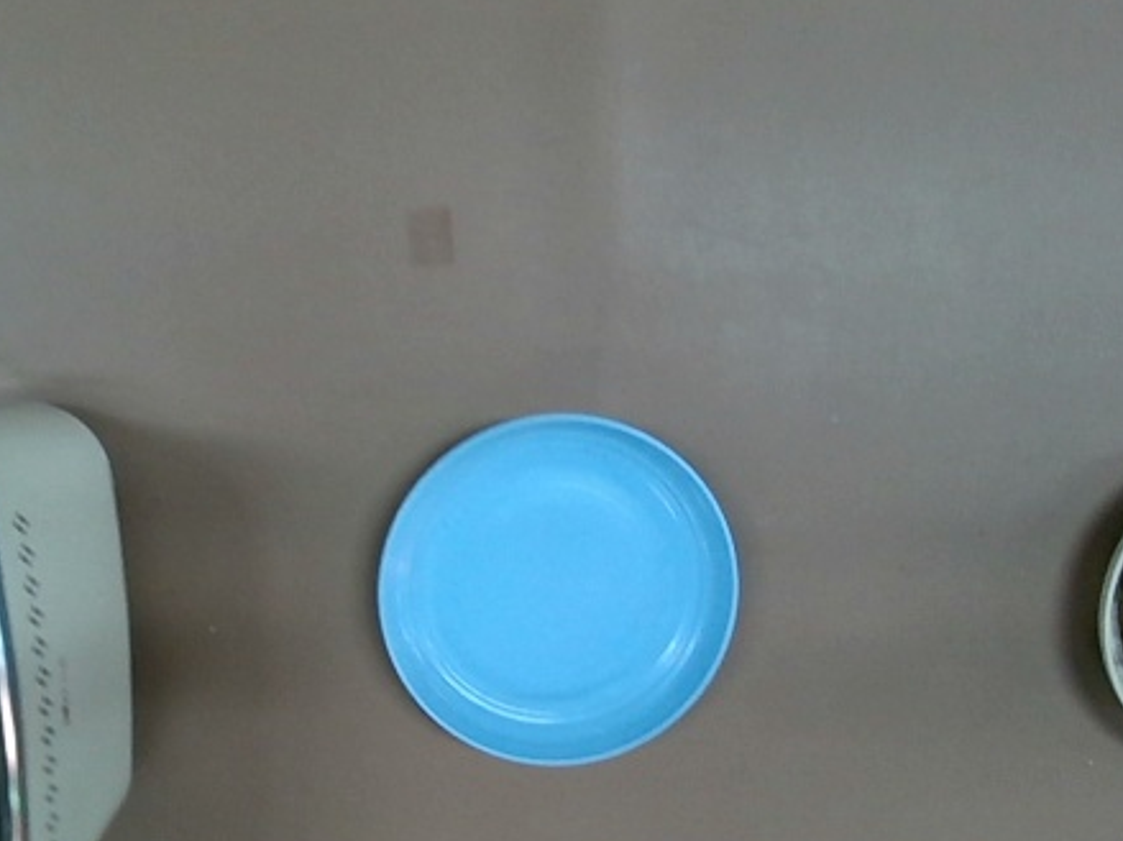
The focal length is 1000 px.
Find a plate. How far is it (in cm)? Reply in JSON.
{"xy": [556, 578], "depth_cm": 56.0}
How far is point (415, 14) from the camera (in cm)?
51.5
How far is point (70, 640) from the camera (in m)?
0.447
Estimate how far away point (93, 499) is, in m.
0.501
